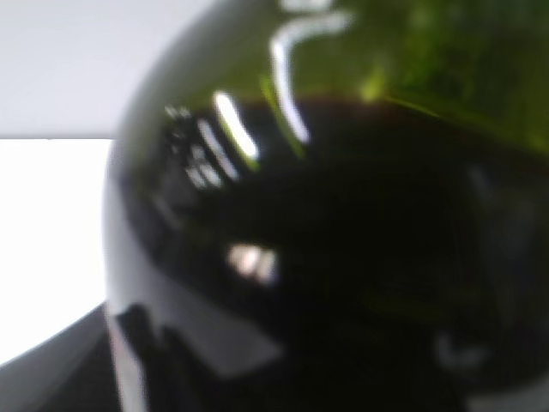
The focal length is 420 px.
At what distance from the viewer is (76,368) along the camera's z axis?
0.074 meters

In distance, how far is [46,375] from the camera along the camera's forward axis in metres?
0.071

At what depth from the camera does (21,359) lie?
3.00 inches

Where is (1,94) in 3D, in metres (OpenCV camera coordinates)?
(-0.208, -0.074, 0.321)

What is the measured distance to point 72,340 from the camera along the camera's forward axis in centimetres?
8.3

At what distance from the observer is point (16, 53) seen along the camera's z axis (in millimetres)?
315

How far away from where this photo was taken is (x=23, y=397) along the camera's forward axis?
0.063m

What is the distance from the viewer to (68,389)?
0.071 metres

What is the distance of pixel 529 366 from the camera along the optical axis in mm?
77

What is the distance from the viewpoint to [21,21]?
306 millimetres
